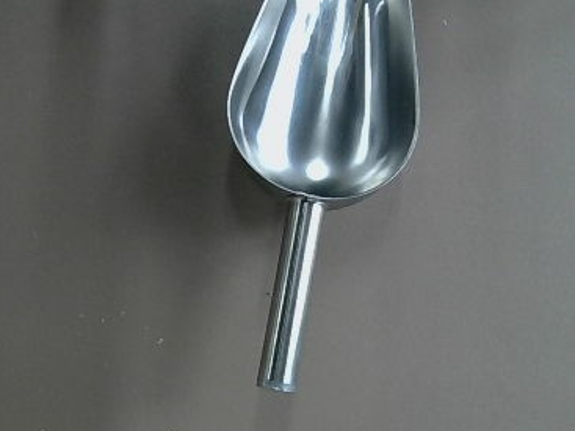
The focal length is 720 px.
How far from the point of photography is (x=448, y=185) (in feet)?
1.361

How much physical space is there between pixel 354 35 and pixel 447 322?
165mm

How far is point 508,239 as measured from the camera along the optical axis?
414 mm

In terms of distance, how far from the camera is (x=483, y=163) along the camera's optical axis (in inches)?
16.49

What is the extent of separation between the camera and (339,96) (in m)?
0.396

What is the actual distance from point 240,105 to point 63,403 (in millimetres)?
183

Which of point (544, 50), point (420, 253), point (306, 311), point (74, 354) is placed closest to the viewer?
point (306, 311)

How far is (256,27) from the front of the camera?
0.386 meters

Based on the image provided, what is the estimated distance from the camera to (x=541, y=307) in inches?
16.13

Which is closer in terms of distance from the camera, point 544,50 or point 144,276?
point 144,276

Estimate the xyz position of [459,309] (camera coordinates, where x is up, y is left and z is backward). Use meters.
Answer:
(-0.052, -0.095, -0.405)

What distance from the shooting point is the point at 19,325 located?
378 millimetres

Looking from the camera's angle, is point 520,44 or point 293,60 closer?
point 293,60

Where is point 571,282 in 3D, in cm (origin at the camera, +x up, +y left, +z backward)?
(-3.8, -15.8, -41.4)

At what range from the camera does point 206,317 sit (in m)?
0.389

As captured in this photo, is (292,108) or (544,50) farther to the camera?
(544,50)

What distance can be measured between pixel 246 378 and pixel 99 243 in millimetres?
109

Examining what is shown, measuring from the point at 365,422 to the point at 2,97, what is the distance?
0.267 m

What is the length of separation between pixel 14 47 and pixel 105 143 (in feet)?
0.241

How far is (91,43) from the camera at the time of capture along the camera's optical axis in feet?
1.334

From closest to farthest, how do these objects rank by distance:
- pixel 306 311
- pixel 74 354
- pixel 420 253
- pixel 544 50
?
pixel 306 311, pixel 74 354, pixel 420 253, pixel 544 50

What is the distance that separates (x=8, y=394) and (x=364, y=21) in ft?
0.910

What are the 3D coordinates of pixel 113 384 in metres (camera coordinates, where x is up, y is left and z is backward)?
(-0.091, 0.093, -0.378)
